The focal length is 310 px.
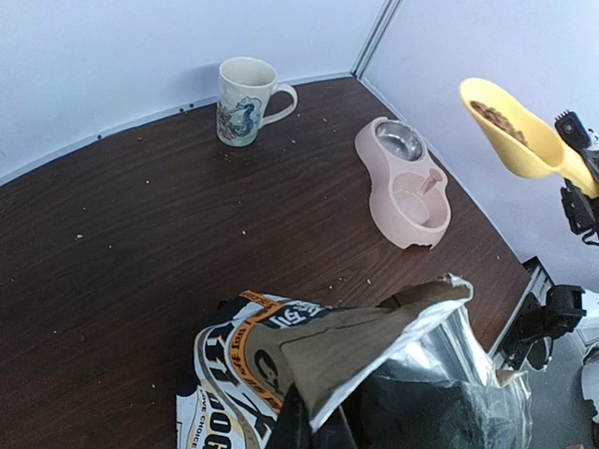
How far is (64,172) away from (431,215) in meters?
0.668

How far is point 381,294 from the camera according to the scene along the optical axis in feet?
1.572

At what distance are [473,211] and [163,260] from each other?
0.642m

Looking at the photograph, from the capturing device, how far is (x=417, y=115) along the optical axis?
76.2 centimetres

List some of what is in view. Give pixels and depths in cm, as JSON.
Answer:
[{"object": "bowl", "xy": [406, 190], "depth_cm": 58.8}]

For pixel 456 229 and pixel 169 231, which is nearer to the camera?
pixel 169 231

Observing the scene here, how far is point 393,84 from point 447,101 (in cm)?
16.7

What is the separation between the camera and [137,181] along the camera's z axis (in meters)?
0.448

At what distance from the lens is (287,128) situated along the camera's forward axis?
0.602 m

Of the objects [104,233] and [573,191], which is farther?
[104,233]

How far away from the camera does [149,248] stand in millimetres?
405

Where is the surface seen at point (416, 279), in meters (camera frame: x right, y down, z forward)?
(0.185, 0.077, 0.514)

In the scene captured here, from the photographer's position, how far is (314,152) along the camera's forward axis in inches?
23.14

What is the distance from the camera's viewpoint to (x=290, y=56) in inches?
25.22

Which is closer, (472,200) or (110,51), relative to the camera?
(110,51)

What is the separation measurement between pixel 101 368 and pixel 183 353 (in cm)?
11.2

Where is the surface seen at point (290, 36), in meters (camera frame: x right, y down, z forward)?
(-0.037, -0.427, 0.587)

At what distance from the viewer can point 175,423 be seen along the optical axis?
306 millimetres
